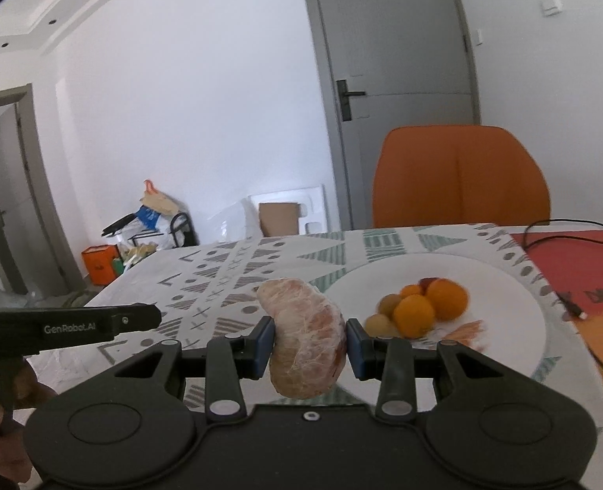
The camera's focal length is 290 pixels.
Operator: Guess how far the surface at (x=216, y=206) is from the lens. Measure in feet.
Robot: Maybe 6.1 feet.
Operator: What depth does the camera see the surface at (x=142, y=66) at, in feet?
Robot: About 5.0 feet.
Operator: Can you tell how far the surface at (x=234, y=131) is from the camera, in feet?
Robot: Approximately 5.4 feet.
